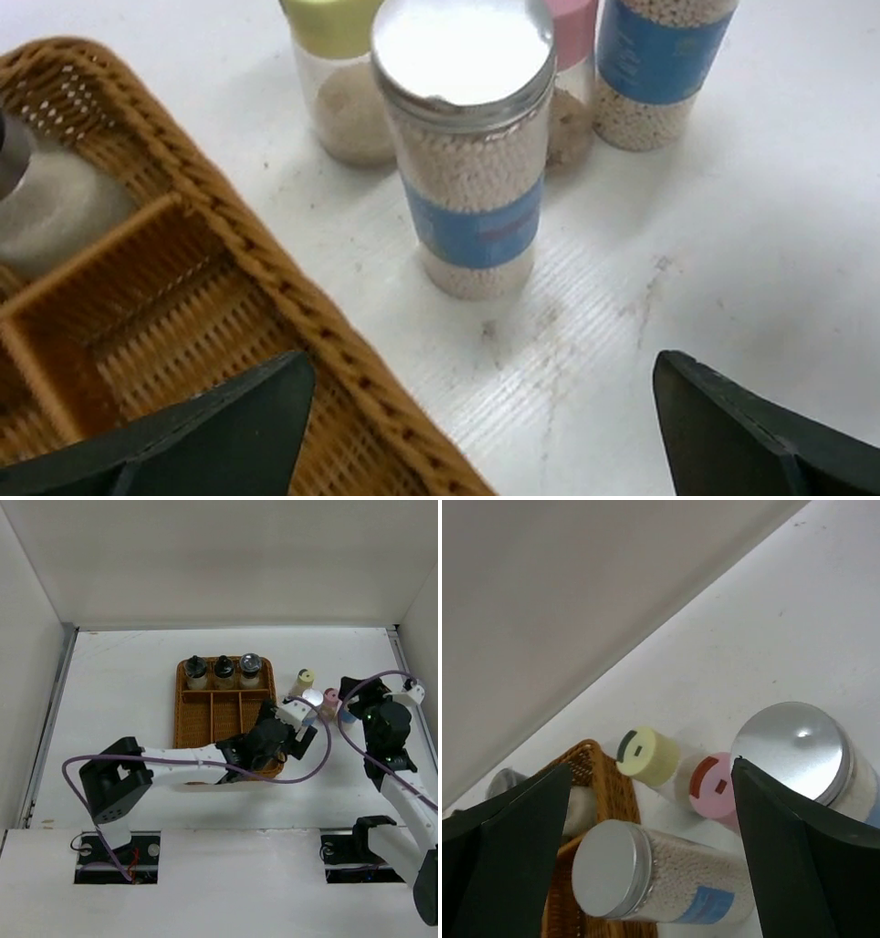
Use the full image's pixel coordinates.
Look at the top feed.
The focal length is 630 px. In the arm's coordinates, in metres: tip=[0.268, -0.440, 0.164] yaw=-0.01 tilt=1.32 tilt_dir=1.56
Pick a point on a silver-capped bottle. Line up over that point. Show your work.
Silver-capped bottle: at (464, 127)
Spot straight below the gripper: (488, 470)
Offset right in the image: about -0.006 m
Offset up in the image: about 0.079 m
Image right, in the arm's axes = (cos(yaw), sin(yaw)) = (cos(-0.01), sin(-0.01)) = (1.000, -0.010)
Image up, in the arm's axes = (-sin(yaw), cos(yaw)) = (0.010, 1.000)
Move = offset right * image right + offset up * image up = -0.006 * (1.000, -0.010) + 0.079 * (0.010, 1.000) = (-0.005, 0.079) m
New position = tip + move = (0.268, -0.440) + (-0.005, 0.079) = (0.263, -0.361) m
Length of the move = sqrt((-0.005)^2 + 0.079^2) = 0.079 m
Lined up to begin with (within 0.02 m)? 0.079 >= 0.02, so no
